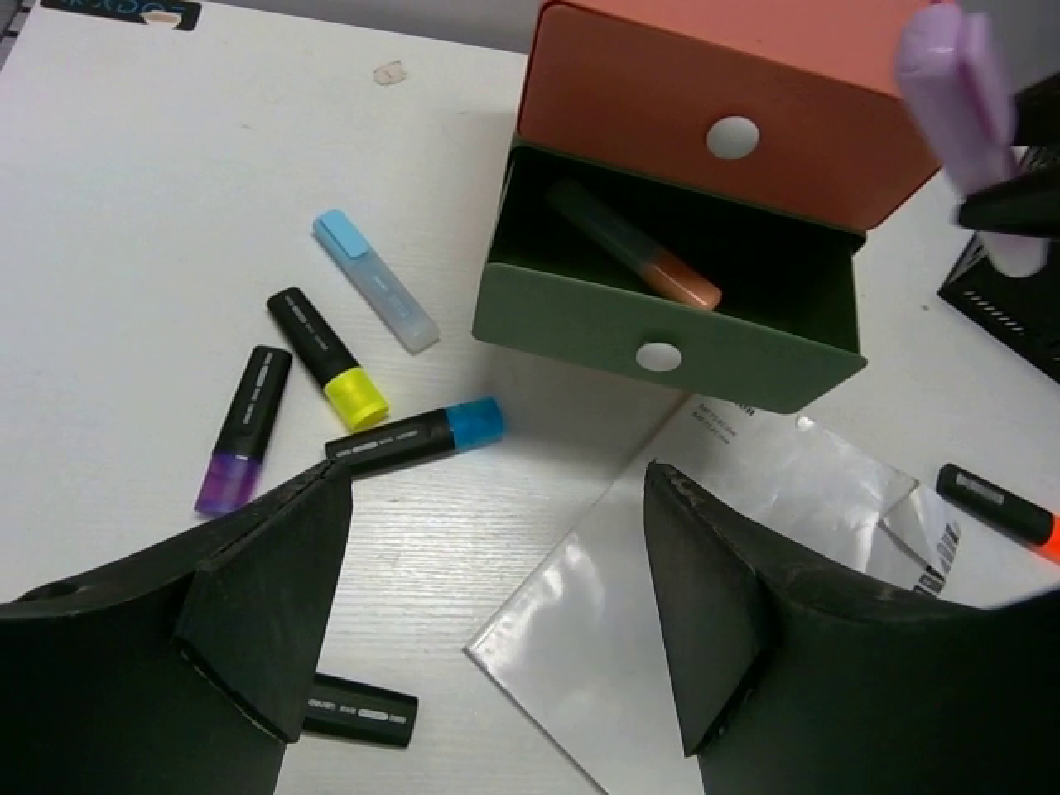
With x counting up from the image's left edge, would assigning the blue-tipped highlighter at (443, 431)'s x to the orange highlighter at (613, 232) by mistake give an x that is too large or too small? Answer: too small
In a pixel editor, which arrow, left or right, would you hold to drag a marker placed on the blue highlighter at (399, 310) over to the orange highlighter at (613, 232)? Answer: right
Treating the image as a 2D array with row 0 at the bottom, is the blue-tipped highlighter at (443, 431) in a higher-numbered row than the blue highlighter at (399, 310)? Answer: no
